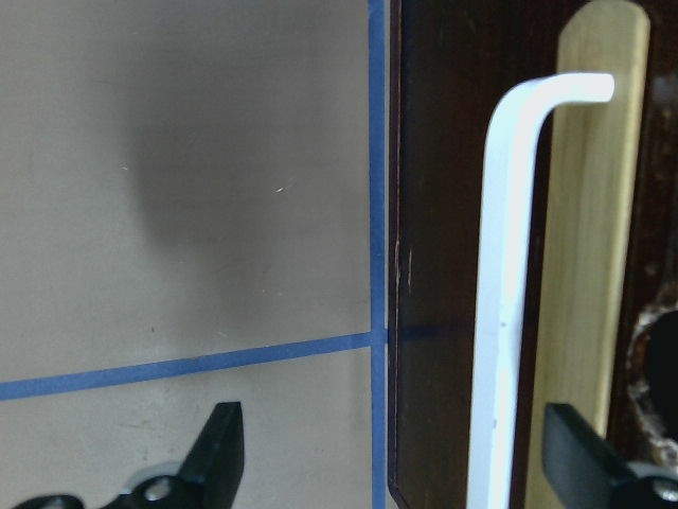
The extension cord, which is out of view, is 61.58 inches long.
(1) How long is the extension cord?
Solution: The extension cord is 61.58 inches long.
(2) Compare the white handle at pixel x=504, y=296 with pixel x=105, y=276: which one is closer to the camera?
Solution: the white handle at pixel x=504, y=296
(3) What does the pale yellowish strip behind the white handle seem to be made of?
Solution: It seems to be made of wood.
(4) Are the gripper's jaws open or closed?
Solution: Open, spread wide apart
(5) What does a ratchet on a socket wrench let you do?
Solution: Keep turning without repositioning the socket
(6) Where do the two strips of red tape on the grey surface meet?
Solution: The strips are blue rather than red, and they meet near the edge of the dark brown object.
